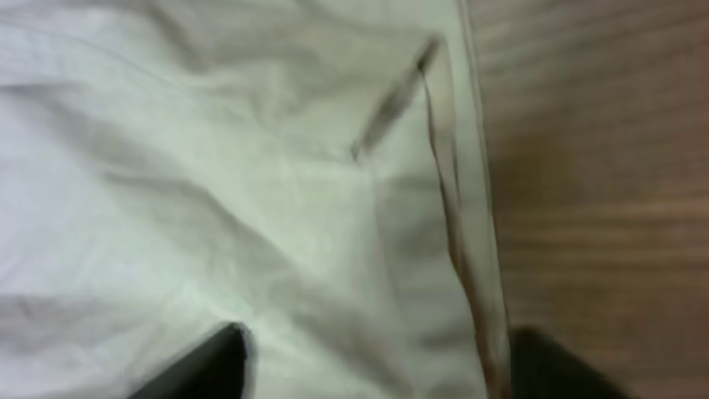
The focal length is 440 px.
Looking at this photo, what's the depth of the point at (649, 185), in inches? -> approx. 6.3 in
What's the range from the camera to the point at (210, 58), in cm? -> approx. 19.7 cm
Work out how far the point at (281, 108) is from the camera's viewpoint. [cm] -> approx. 19.3 cm
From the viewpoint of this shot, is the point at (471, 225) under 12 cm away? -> no
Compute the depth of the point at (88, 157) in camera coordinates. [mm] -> approx. 225 mm
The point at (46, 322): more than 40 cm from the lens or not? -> no
